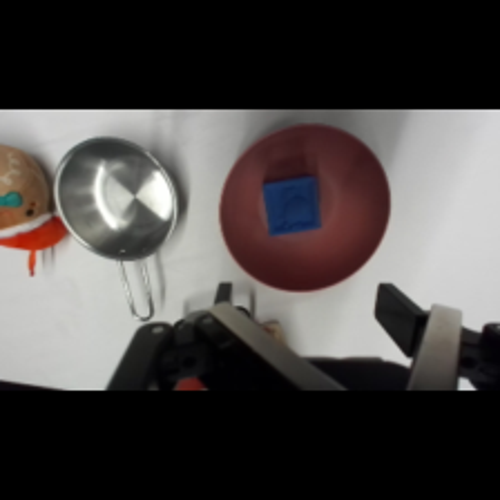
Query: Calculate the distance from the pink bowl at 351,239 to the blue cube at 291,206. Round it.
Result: About 8 cm apart.
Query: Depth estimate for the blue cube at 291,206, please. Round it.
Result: Looks like 30 cm.
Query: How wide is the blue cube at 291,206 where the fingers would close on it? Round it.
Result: It's about 6 cm across.
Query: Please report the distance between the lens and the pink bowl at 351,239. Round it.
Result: About 31 cm from the camera.
